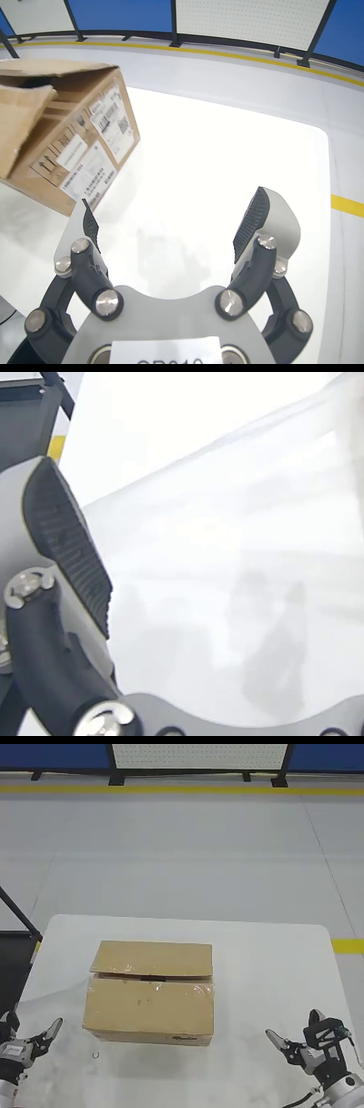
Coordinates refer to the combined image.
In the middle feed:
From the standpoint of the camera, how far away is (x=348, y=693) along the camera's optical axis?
0.818 feet

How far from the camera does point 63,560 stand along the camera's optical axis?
100mm

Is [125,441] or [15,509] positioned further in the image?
[125,441]

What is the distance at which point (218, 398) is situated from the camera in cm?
35.2

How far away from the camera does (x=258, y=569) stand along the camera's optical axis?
0.289 meters

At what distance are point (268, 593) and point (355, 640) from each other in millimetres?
65

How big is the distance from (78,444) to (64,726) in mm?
319

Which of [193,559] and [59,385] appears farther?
[59,385]

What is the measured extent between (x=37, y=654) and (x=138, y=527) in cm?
24.3

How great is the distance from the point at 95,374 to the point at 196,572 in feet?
0.779

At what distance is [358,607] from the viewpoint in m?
0.265

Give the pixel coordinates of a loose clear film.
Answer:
(292, 424)

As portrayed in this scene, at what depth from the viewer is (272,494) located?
308mm

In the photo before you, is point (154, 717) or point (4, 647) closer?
point (154, 717)

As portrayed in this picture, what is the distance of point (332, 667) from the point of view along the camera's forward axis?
25.7 cm

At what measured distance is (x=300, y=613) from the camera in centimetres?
27.2

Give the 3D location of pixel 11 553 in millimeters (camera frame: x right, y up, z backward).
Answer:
(-36, 1, -92)

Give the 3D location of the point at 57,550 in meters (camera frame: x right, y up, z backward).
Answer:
(-0.029, 0.001, -0.100)
